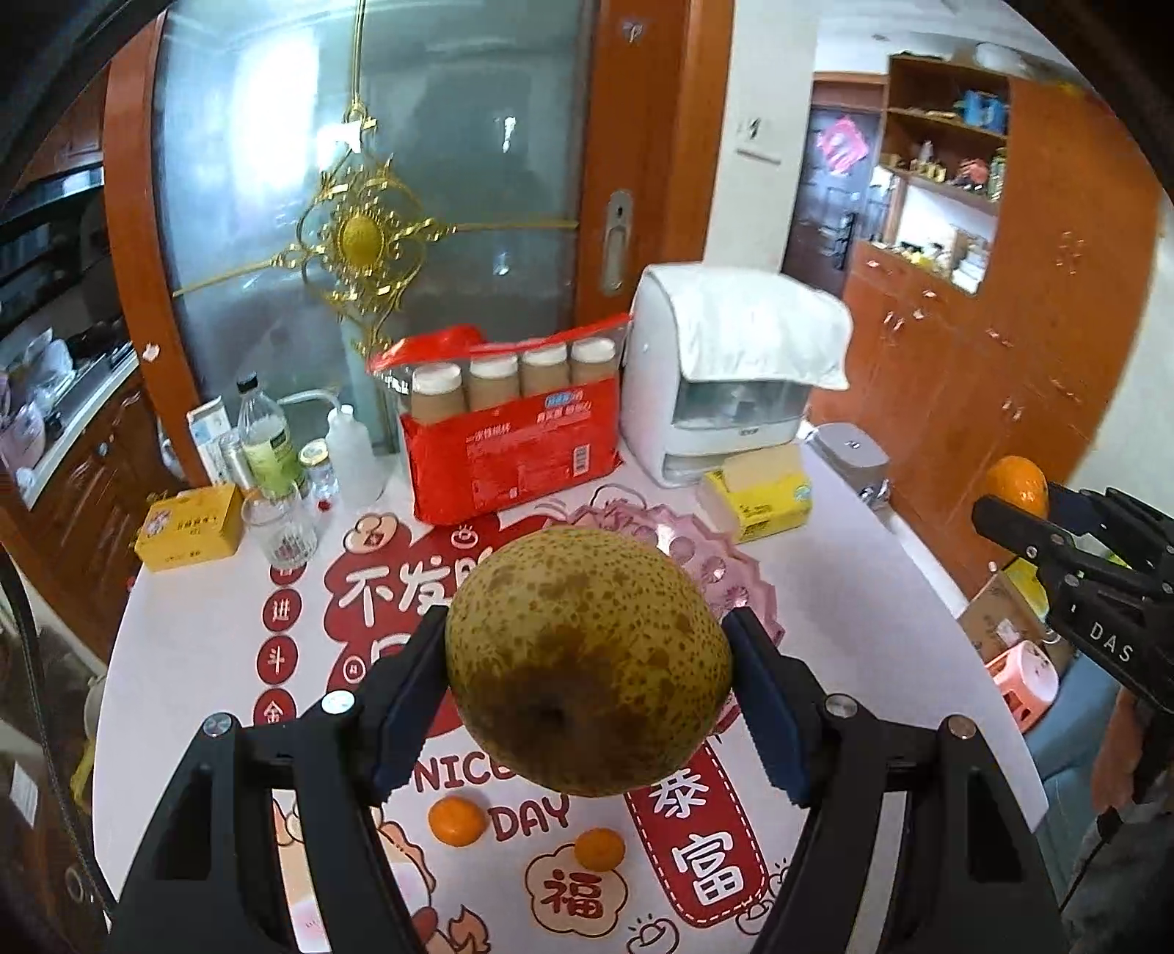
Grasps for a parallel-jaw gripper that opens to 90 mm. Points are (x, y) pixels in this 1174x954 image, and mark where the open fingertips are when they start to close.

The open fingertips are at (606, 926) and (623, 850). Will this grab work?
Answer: No

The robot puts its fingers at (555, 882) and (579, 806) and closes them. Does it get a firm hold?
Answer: No

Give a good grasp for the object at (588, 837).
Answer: [[584, 820], [613, 881]]

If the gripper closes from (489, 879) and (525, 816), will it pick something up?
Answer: No

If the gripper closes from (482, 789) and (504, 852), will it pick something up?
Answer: No

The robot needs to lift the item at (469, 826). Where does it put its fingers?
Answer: [[440, 853], [478, 793]]

